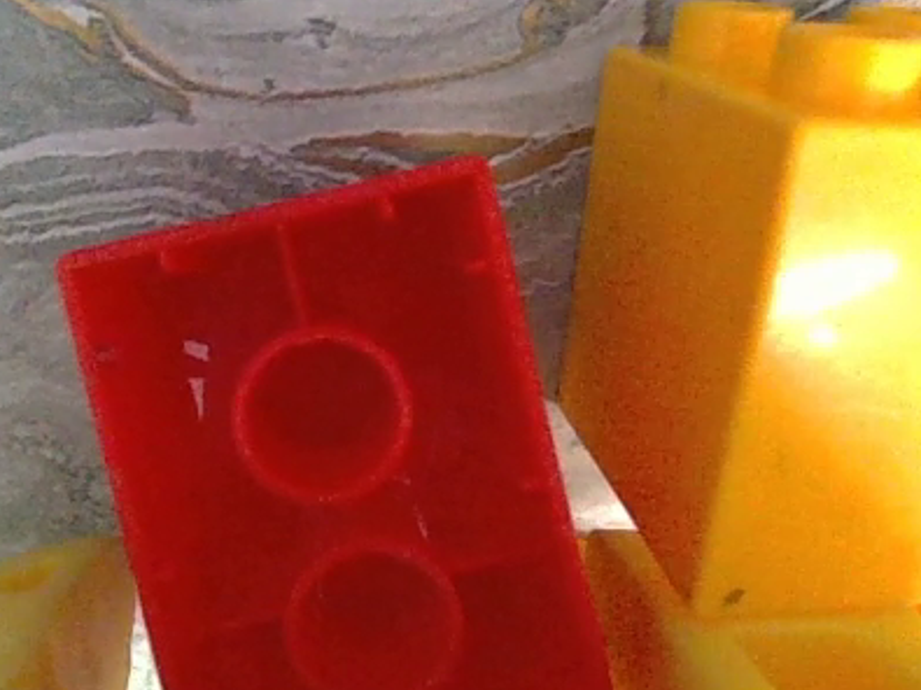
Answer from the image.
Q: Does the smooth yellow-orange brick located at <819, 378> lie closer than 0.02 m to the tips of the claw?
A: No.
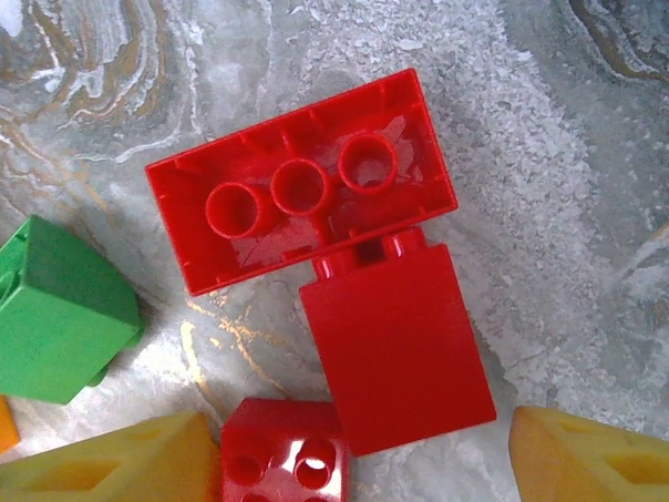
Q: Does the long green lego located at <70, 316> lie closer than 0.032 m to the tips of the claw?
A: No.
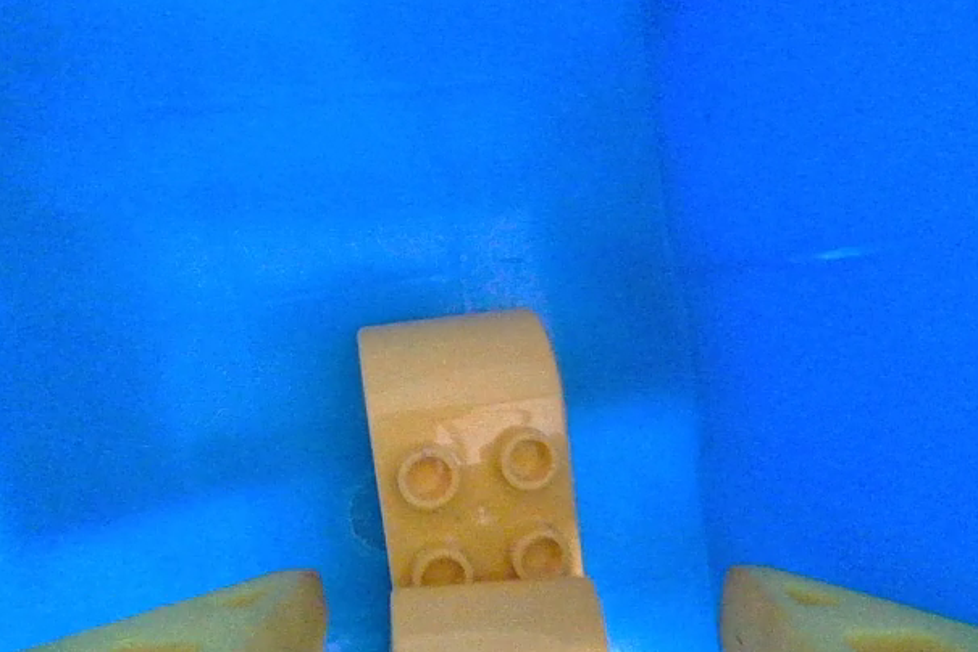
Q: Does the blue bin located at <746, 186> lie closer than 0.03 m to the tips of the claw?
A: No.
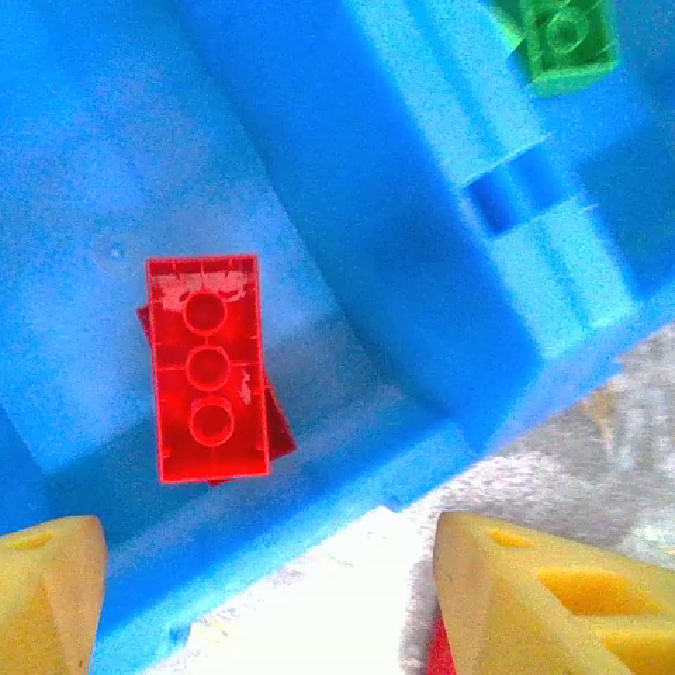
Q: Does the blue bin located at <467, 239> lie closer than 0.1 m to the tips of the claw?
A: Yes.
